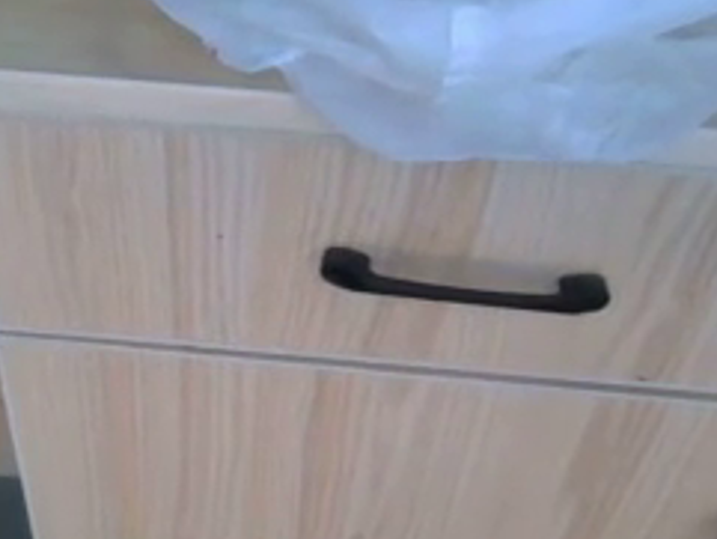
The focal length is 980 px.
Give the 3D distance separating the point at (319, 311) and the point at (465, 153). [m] 0.141 metres
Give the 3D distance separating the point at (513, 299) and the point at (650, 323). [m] 0.075 metres
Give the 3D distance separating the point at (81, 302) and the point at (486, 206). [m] 0.193 metres
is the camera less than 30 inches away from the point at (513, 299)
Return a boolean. true
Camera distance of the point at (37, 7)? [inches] 16.5 inches
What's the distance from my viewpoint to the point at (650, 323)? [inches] 18.1 inches
